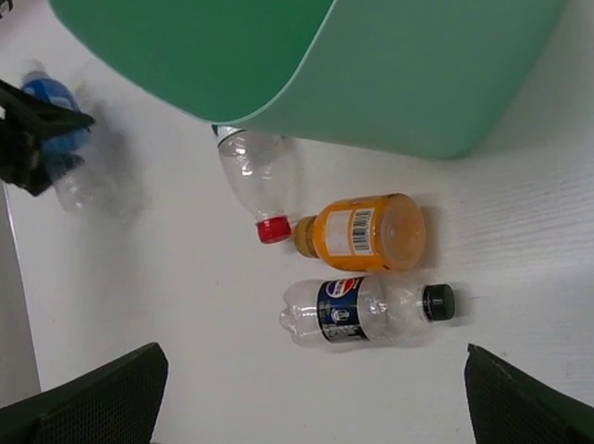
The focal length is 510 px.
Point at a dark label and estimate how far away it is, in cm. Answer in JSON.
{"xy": [339, 321], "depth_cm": 43.4}
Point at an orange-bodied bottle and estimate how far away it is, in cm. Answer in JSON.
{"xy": [374, 233], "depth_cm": 38.5}
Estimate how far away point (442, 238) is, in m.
0.433
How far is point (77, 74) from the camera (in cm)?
68.5
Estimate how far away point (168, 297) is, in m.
0.638
